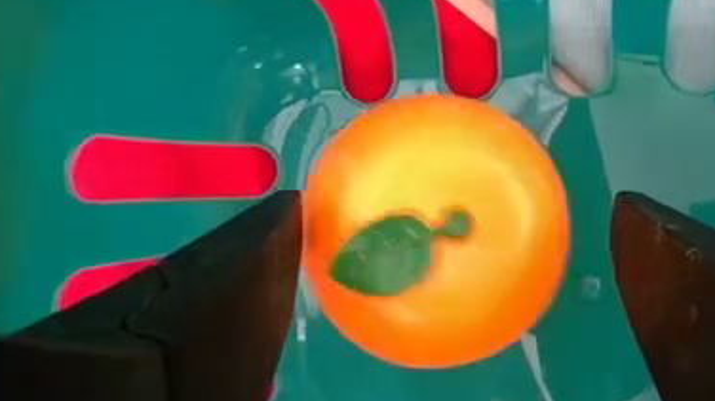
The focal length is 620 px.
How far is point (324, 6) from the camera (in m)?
0.137
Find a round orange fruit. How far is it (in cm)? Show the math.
Pixel: (434, 204)
Endpoints: (436, 95), (436, 367)
Apparent size = 367 - 95 = 272 px
Actual size ≈ 4.7 cm
Distance = focal length · actual size / apparent size = 620 · 4.7 / 272 = 10.7 cm
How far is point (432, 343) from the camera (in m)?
0.104
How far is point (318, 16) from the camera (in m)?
0.140
